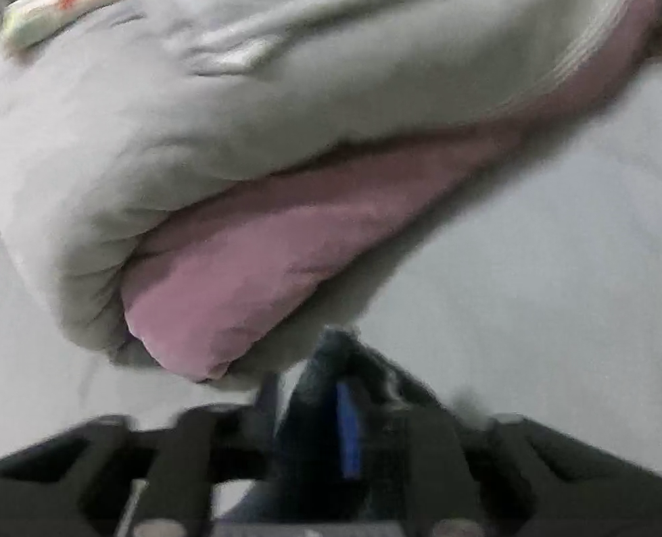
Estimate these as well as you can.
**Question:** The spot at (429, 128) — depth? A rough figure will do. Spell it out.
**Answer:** Eleven inches.

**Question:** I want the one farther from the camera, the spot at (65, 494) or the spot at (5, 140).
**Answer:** The spot at (5, 140).

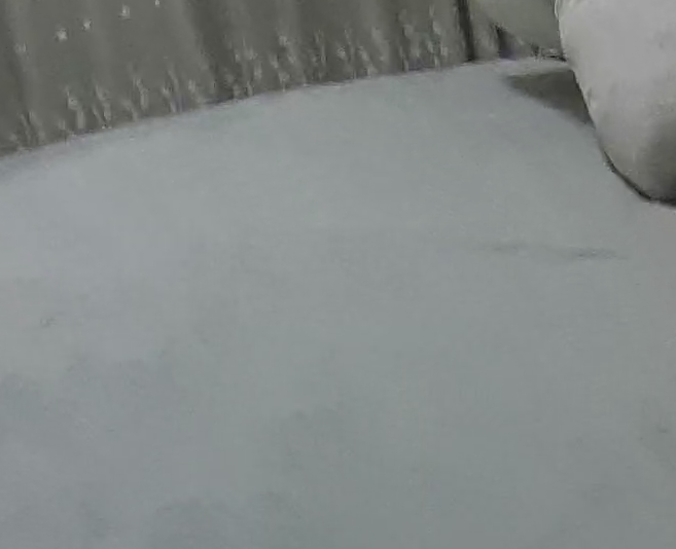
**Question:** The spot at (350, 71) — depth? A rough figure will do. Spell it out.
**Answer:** Ninety-three inches.

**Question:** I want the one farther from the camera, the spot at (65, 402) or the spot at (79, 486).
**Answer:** The spot at (65, 402).

